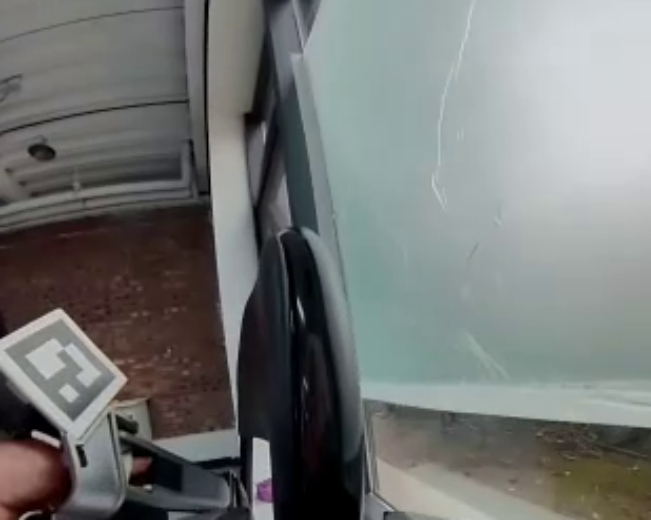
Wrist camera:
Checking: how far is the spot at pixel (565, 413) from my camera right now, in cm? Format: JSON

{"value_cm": 29.3}

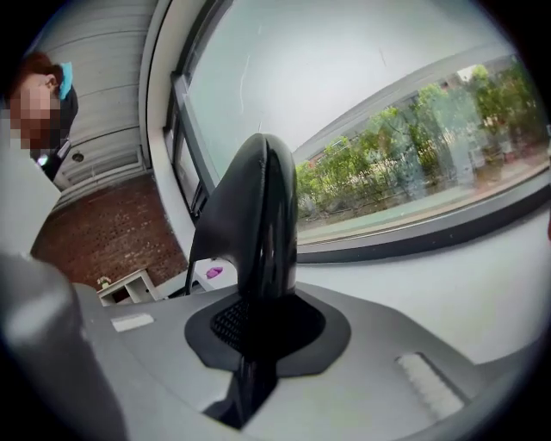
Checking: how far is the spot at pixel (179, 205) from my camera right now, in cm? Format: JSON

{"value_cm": 142.9}

